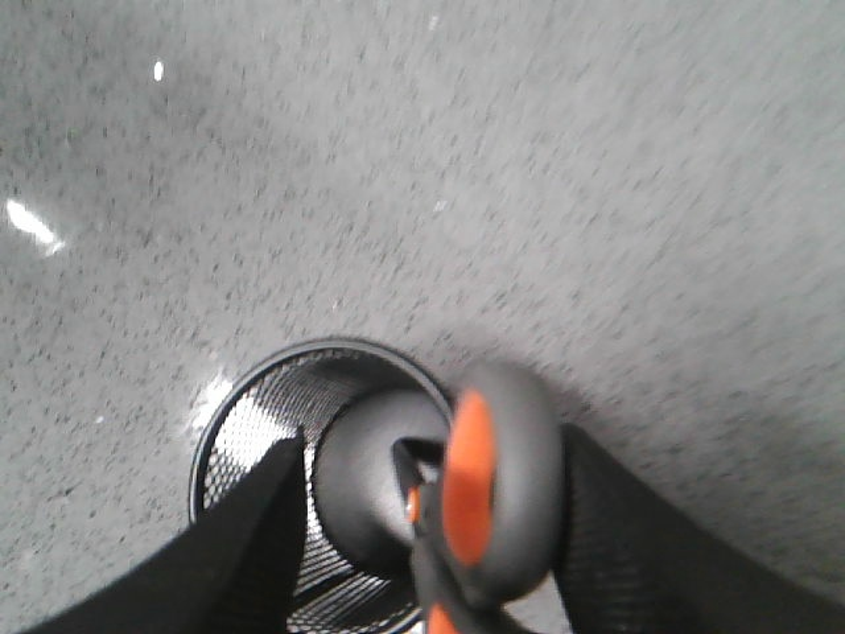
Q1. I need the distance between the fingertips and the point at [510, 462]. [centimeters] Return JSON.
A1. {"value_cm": 2.0}

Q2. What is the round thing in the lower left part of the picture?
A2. It is a black mesh cup, like a pencil holder.

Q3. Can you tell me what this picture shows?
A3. A dark gripper is over a round black mesh cup on a speckled grey surface, with a blurry black-and-orange object between its fingers.

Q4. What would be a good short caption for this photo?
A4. Gripper above a mesh cup

